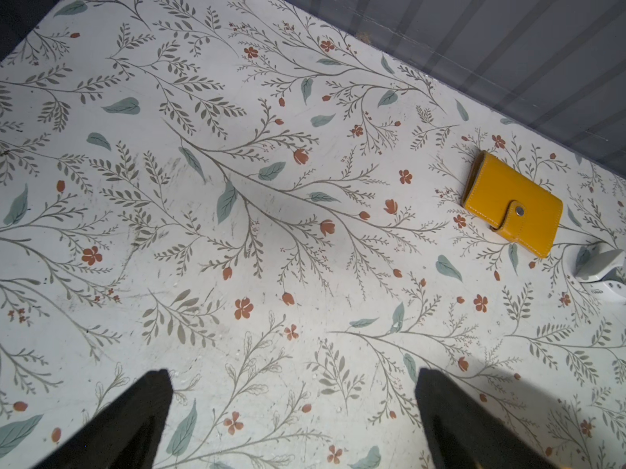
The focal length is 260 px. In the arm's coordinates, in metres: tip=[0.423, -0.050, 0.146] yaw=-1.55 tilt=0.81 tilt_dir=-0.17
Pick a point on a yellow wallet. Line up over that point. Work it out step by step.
Yellow wallet: pixel (502, 197)
Where the gripper would land: (258, 352)
Gap right in the picture ≈ 0.255 m
Gap up in the picture ≈ 0.142 m
Picture right, in the arm's axes = (cos(yaw), sin(yaw)) = (cos(-1.55), sin(-1.55)) = (0.021, -1.000)
Picture up, in the arm's axes = (-sin(yaw), cos(yaw)) = (1.000, 0.021)
Move = gap right * picture right + gap up * picture up = 0.255 * (0.021, -1.000) + 0.142 * (1.000, 0.021) = (0.147, -0.252) m
Goal = tip + move = (0.423, -0.050) + (0.147, -0.252) = (0.570, -0.302) m
Distance to move = sqrt(0.147^2 + (-0.252)^2) = 0.292 m
Lined up already (within 0.02 m)? 0.292 >= 0.02, so no
